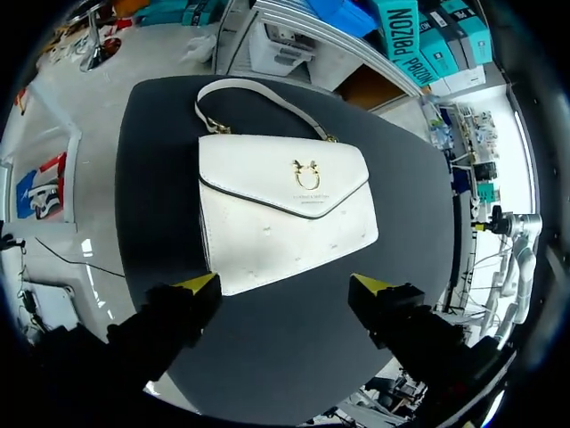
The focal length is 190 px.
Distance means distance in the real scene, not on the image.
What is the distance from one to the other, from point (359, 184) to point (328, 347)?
264 millimetres

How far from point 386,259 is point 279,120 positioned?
0.315 m

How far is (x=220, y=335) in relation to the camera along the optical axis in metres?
0.178

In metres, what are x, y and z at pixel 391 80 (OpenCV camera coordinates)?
(0.500, -0.616, 0.615)

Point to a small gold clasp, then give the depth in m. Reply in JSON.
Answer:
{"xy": [305, 175], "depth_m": 0.169}

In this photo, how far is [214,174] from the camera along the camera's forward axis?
0.432 feet

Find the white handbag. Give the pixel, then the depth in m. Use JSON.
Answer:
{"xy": [285, 209], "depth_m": 0.156}

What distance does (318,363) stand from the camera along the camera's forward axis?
24.2cm

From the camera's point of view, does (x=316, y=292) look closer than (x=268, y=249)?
No

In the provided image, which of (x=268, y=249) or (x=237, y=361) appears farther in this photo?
(x=237, y=361)

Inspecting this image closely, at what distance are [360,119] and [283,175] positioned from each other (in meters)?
0.260

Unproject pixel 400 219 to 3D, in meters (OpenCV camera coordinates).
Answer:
(0.253, 0.016, 0.357)

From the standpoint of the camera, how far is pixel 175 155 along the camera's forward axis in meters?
0.169

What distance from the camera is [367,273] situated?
29.6cm

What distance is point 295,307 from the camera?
0.743 feet

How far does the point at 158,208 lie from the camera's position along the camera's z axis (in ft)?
0.524

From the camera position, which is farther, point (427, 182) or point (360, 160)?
point (427, 182)

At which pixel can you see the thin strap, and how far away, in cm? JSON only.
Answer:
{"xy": [260, 89], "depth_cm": 21.1}

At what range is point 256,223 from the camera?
0.147m

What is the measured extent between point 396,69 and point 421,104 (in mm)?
3634
